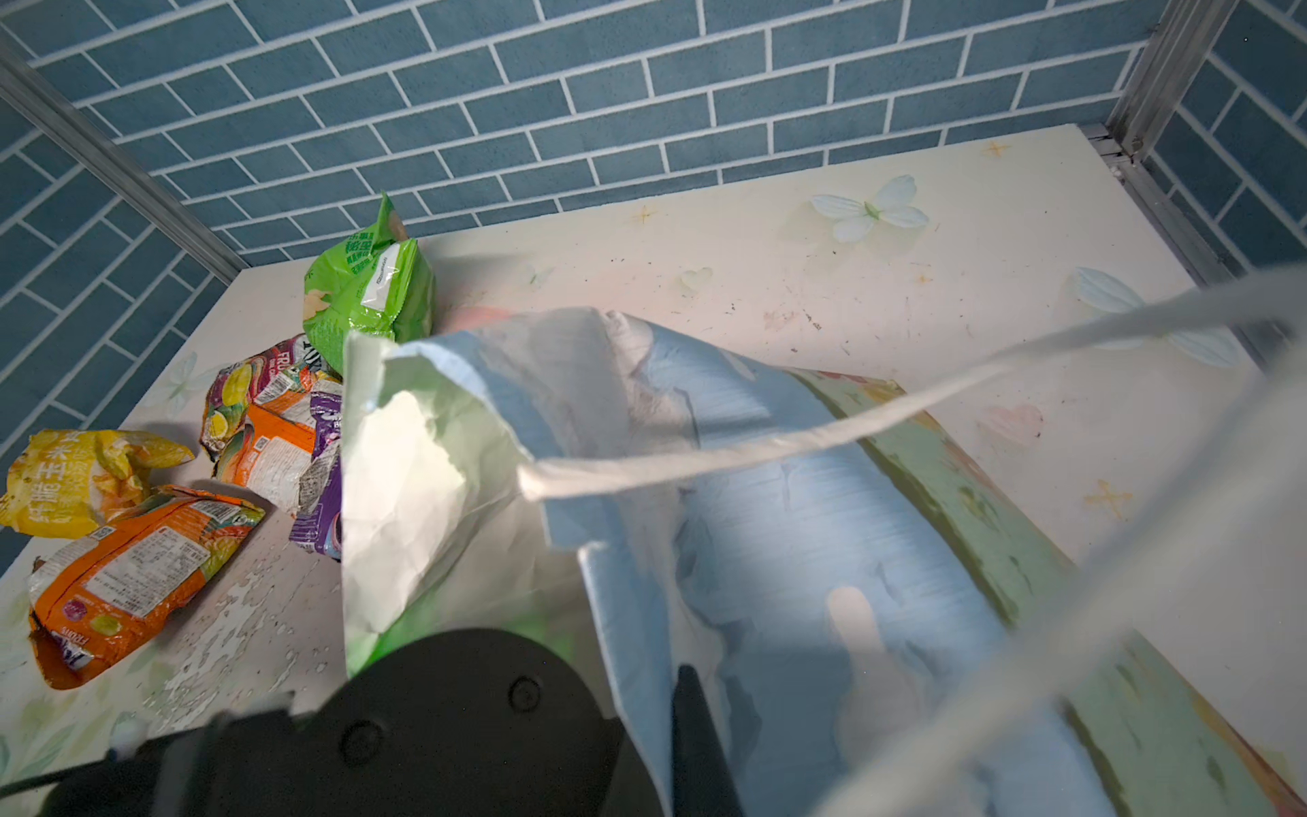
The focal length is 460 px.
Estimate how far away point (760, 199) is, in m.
0.52
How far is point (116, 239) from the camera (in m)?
0.60
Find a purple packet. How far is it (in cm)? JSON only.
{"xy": [315, 532], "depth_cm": 35.1}
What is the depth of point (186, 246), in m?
0.67
